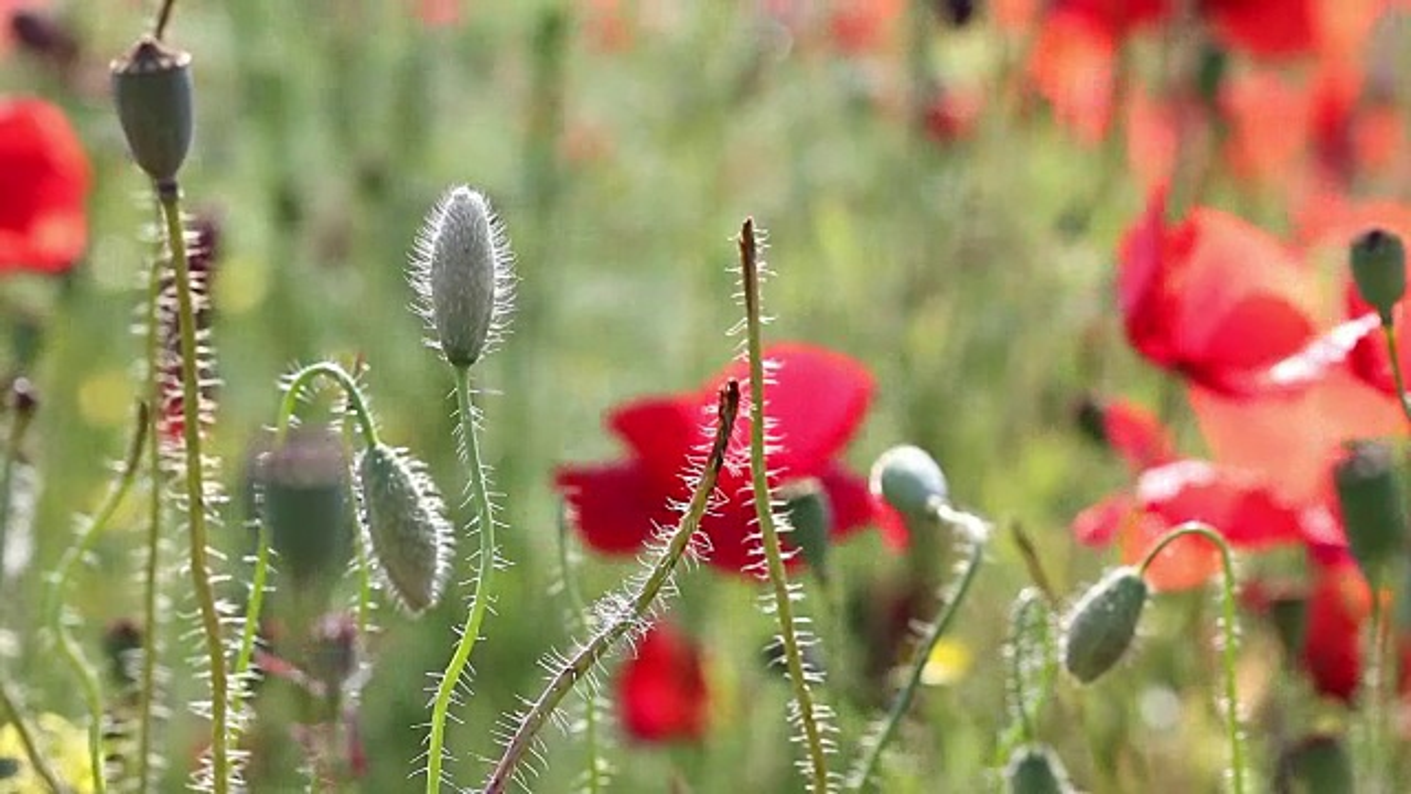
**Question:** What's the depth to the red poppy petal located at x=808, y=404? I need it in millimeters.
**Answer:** approximately 592 millimeters

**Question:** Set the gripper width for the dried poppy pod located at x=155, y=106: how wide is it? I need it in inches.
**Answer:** approximately 0.4 inches

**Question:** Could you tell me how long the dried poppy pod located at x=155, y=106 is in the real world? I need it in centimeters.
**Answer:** approximately 1.8 centimeters

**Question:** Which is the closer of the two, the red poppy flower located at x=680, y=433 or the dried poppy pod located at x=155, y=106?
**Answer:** the dried poppy pod

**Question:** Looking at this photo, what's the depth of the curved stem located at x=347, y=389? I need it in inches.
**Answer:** approximately 17.5 inches

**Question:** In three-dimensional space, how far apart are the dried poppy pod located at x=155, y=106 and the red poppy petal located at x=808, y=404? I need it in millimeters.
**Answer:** approximately 188 millimeters

